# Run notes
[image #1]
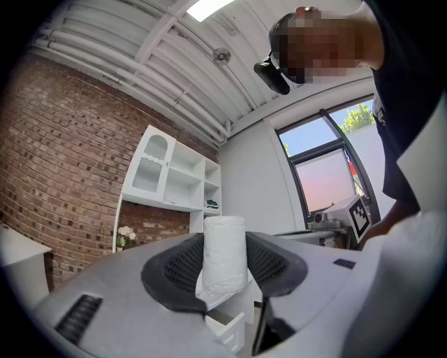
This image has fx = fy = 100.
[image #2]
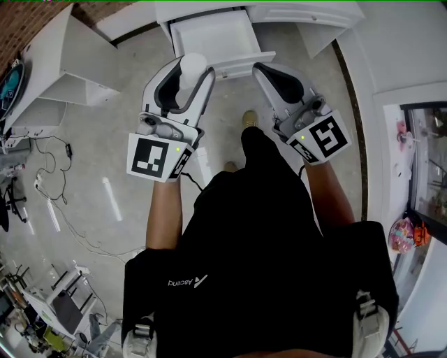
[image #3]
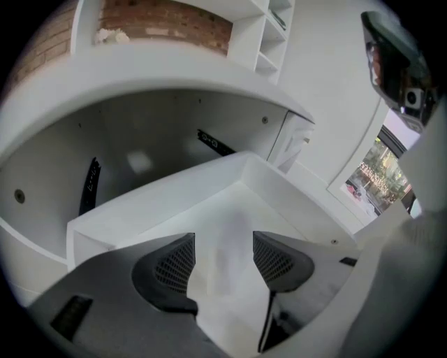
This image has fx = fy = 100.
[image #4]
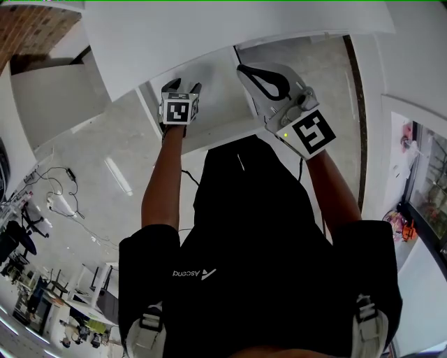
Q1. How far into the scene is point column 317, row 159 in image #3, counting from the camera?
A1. Its depth is about 0.66 m.

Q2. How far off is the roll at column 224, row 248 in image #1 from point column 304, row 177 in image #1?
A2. Around 1.69 m.

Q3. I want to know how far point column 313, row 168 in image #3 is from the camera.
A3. Depth: 0.70 m.

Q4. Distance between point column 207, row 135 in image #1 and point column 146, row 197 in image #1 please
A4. The distance is about 1.50 m.

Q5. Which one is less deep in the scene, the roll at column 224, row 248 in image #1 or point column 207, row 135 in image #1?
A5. Pretty sure it's the roll at column 224, row 248 in image #1.

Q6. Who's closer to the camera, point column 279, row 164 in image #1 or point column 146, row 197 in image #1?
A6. Point column 146, row 197 in image #1 is closest.

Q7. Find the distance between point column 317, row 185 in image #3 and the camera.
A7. It's about 0.72 m away.

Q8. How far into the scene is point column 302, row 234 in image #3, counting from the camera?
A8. Point column 302, row 234 in image #3 sits about 0.15 m away.

